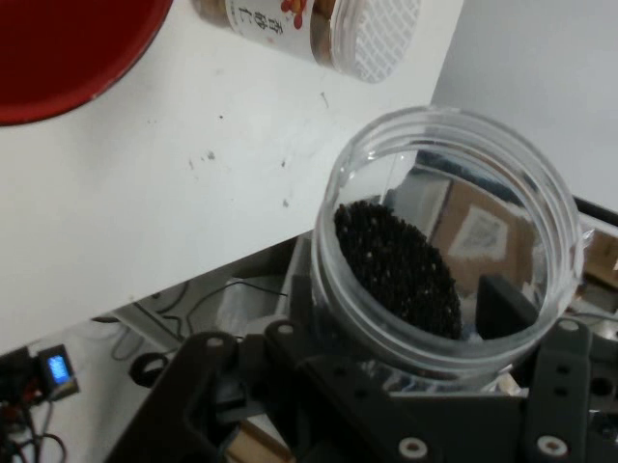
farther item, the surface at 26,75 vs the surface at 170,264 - The surface at 170,264
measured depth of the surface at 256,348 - 143 millimeters
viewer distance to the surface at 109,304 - 402 millimeters
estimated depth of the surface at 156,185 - 391 millimeters
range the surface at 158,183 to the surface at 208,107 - 62 millimeters
